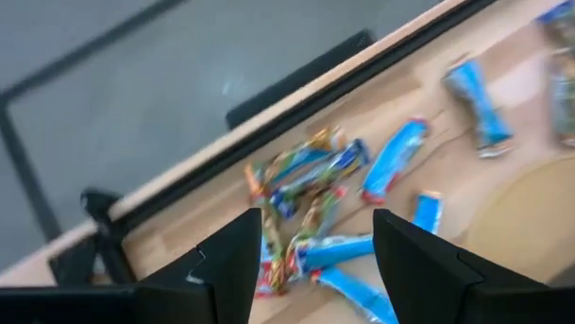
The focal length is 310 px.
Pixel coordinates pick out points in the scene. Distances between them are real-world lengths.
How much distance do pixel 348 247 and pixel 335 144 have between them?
0.407 ft

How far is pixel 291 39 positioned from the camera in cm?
139.2

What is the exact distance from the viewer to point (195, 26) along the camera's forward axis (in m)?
1.446

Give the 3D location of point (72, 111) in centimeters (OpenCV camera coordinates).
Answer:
(-97.7, -22.7, 138.5)

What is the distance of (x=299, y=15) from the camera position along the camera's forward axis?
1.418m

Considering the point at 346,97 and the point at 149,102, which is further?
the point at 149,102

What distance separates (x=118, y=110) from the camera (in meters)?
1.371

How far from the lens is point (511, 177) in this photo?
381mm

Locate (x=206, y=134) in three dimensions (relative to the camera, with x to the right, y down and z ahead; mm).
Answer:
(-348, -117, 1315)

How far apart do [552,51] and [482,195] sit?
0.758ft

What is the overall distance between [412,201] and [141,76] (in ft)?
4.548

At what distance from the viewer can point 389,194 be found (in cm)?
38.6

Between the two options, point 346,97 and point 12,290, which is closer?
point 12,290

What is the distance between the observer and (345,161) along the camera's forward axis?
0.373 m

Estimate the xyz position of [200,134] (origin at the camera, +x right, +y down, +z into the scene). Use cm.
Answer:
(-37.3, -11.7, 131.7)

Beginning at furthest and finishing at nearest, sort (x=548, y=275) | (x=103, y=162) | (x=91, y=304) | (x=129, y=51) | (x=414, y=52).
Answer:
(x=129, y=51) > (x=103, y=162) > (x=414, y=52) > (x=548, y=275) > (x=91, y=304)

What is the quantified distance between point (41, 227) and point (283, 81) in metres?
1.196

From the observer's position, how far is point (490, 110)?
1.237 feet

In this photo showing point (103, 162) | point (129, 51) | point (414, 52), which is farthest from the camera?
point (129, 51)

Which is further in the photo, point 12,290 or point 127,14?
point 127,14

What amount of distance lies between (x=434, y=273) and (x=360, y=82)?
381 mm

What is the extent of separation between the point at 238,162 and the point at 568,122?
42.0 cm

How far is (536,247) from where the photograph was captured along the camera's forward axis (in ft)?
1.182
